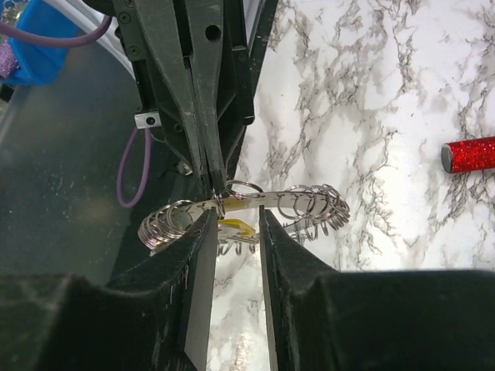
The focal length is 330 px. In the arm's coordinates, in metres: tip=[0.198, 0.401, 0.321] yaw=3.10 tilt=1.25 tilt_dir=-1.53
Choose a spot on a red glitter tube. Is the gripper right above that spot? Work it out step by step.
Red glitter tube: pixel (494, 152)
Where the gripper would land: (301, 270)
Offset right in the picture ~ 0.238 m
Offset up in the picture ~ 0.122 m
Picture right, in the arm's axes = (cos(yaw), sin(yaw)) = (cos(3.10), sin(3.10)) = (-0.999, 0.042)
Picture up, in the arm's axes = (-sin(yaw), cos(yaw)) = (-0.042, -0.999)
Move = offset right * picture right + offset up * picture up = 0.238 * (-0.999, 0.042) + 0.122 * (-0.042, -0.999) = (-0.243, -0.112) m
Target = tip + move = (0.198, 0.401) + (-0.243, -0.112) = (-0.045, 0.289) m
Length of the move = sqrt((-0.243)**2 + (-0.112)**2) = 0.268 m
Lined up (within 0.02 m)? 0.268 >= 0.02, so no
